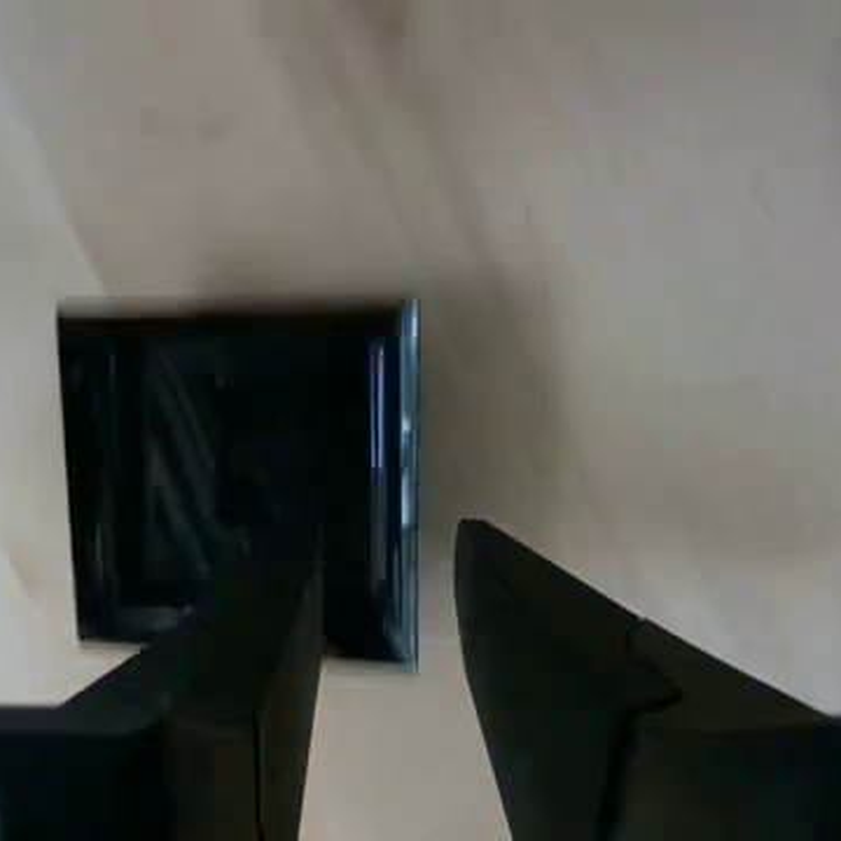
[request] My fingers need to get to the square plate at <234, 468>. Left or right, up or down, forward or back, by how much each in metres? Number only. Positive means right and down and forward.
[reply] (-0.028, -0.002, +0.029)
